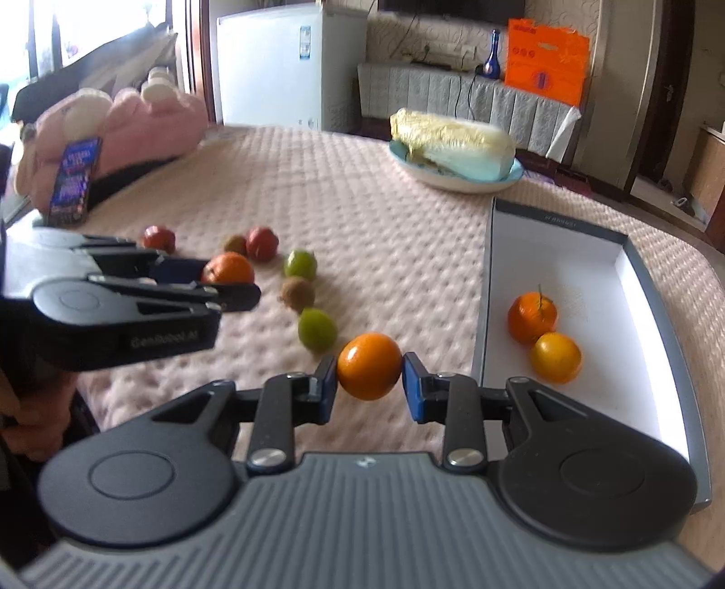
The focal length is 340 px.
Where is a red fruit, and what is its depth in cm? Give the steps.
Position in the image: (263, 242)
Edge pixels: (262, 227), (262, 262)
Apparent size = 262 − 227 = 35 px
Real size ≈ 3.2 cm
Distance = focal length × real size ÷ apparent size = 340 × 3.2 ÷ 35 = 31.1 cm
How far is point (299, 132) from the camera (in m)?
0.619
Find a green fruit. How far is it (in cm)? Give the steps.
Position in the image: (316, 328)
Edge pixels: (311, 350), (323, 311)
Apparent size = √((323 − 311)² + (350 − 311)²) = 41 px
Real size ≈ 2.8 cm
Distance = focal length × real size ÷ apparent size = 340 × 2.8 ÷ 41 = 23.2 cm
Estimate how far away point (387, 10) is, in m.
1.653
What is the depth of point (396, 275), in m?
0.295
